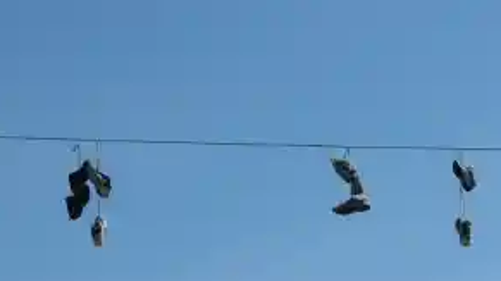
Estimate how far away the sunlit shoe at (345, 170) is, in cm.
1742.2
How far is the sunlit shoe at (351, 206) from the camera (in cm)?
1737.5
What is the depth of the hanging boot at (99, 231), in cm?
1778.1
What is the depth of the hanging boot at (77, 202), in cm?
1707.8
